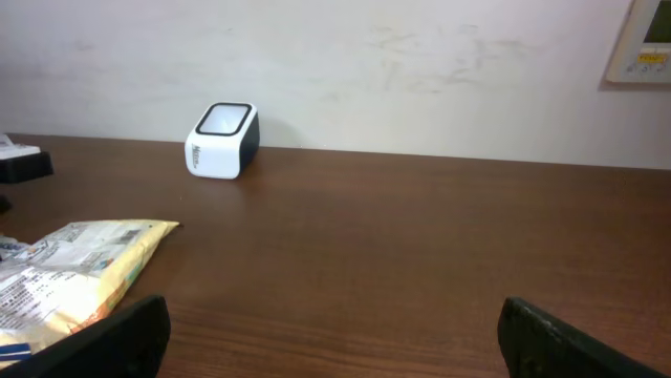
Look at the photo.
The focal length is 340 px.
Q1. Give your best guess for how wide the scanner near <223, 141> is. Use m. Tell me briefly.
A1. The scanner near <223, 141> is roughly 0.118 m across.

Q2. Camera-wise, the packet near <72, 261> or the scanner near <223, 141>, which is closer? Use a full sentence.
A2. Comparing the packet near <72, 261> with the scanner near <223, 141>, the nearer to the camera is the packet.

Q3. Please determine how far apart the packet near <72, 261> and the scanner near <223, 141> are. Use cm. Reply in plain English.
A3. Straight-line distance, the packet near <72, 261> to the scanner near <223, 141>: 25.5 cm.

